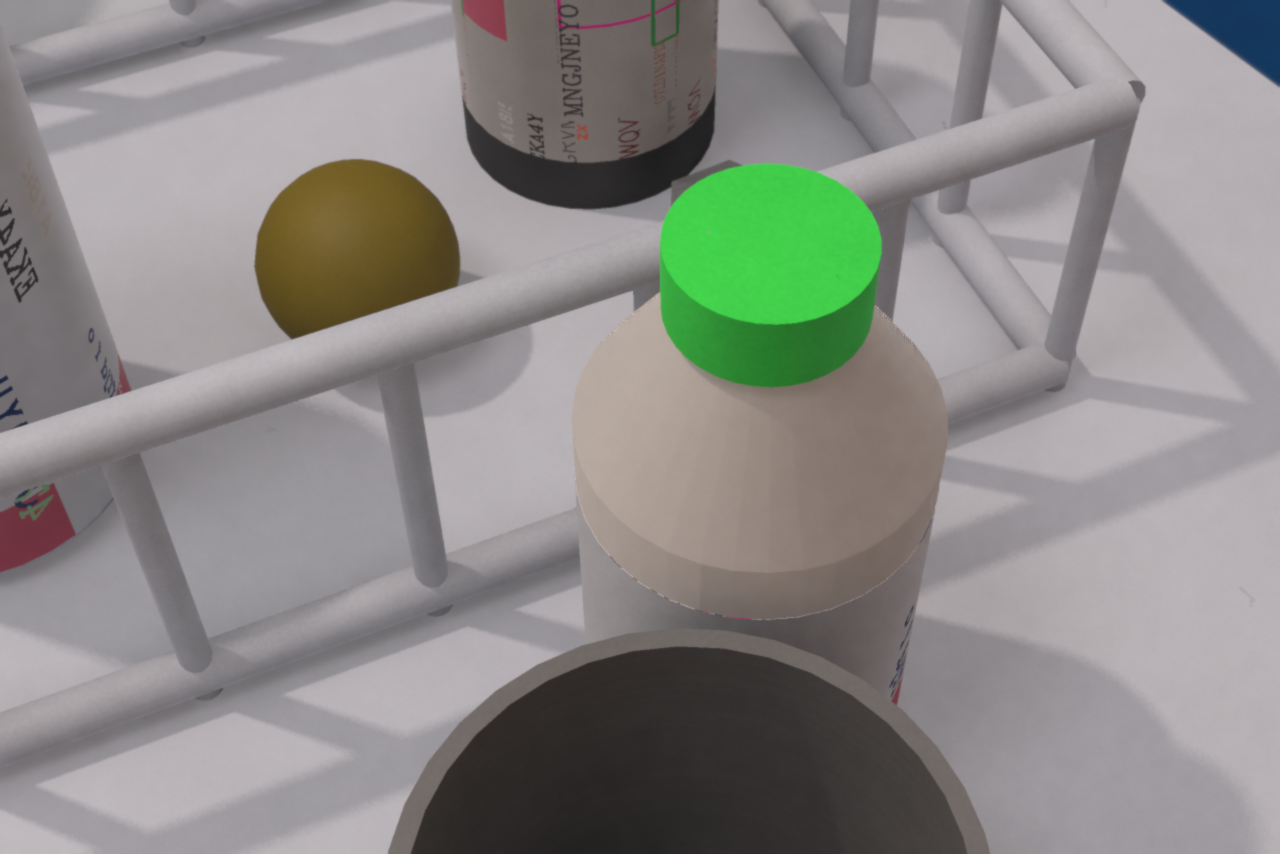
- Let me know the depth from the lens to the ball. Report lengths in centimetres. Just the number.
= 37.2
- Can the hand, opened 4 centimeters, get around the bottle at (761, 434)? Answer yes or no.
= no
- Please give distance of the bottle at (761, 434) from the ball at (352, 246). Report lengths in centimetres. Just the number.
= 14.0
